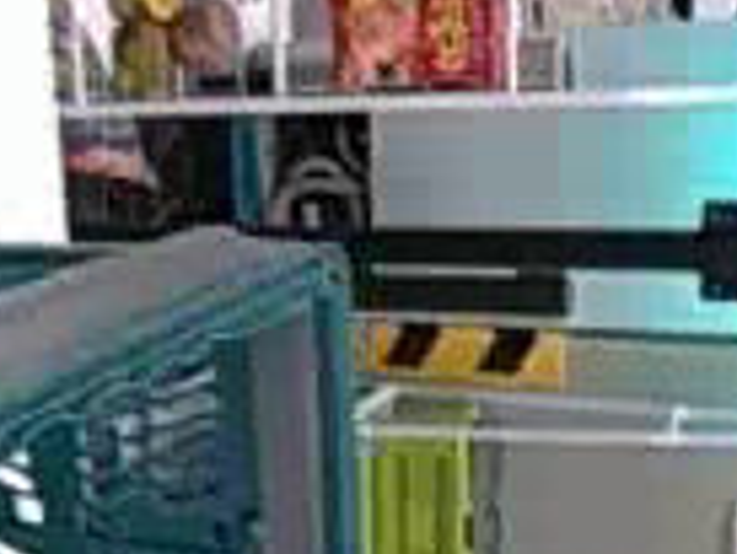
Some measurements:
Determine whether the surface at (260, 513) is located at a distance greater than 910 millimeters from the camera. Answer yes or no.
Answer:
no
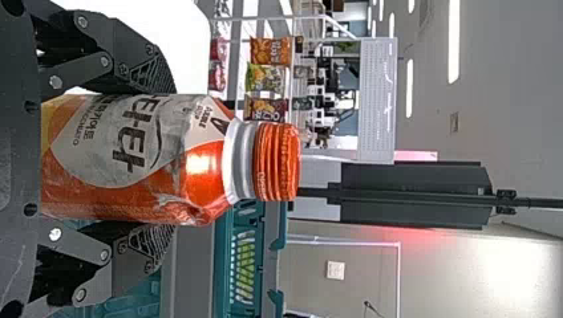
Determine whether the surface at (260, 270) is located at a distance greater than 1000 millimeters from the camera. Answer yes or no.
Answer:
no
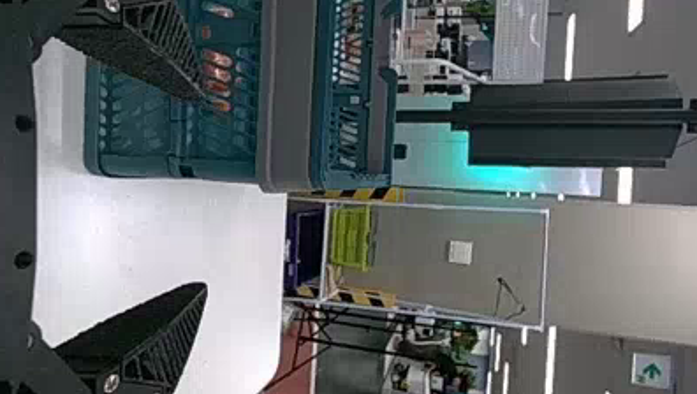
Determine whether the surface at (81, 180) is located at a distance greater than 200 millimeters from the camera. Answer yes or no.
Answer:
yes
